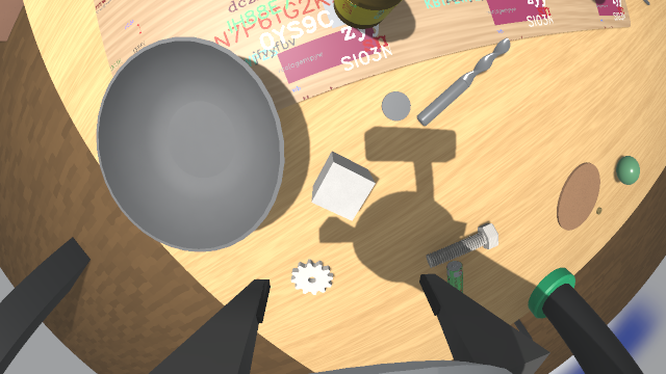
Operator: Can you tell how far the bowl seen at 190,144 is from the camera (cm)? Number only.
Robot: 21.4
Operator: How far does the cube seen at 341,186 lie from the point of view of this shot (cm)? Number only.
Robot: 20.2
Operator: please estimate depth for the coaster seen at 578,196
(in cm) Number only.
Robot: 25.4
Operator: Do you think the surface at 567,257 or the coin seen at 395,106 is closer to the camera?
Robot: coin seen at 395,106
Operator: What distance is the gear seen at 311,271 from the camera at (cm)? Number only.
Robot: 26.5
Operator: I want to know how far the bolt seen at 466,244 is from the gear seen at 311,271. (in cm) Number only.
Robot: 16.2
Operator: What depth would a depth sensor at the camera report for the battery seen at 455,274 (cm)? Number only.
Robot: 26.3
